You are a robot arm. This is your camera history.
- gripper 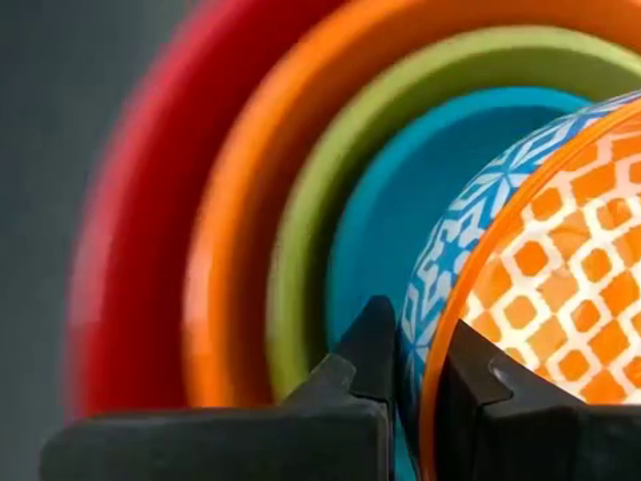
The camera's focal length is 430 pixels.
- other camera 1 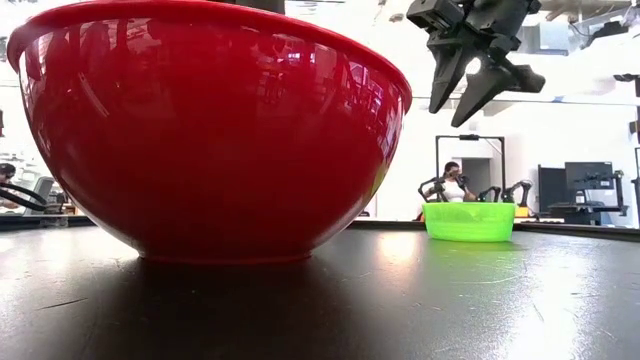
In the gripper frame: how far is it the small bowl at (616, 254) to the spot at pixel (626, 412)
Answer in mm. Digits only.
110
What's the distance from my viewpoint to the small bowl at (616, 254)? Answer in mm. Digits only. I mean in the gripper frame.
120
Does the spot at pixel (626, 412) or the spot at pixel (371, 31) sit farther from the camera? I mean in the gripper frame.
spot at pixel (371, 31)
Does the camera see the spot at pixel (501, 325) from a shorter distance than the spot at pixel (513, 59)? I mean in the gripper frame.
Yes.
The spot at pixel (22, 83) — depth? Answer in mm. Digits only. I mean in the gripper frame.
216
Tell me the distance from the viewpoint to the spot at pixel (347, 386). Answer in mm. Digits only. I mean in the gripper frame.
63
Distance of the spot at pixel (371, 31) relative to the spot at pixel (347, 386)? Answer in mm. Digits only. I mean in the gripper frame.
116
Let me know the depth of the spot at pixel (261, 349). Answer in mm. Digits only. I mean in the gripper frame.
134
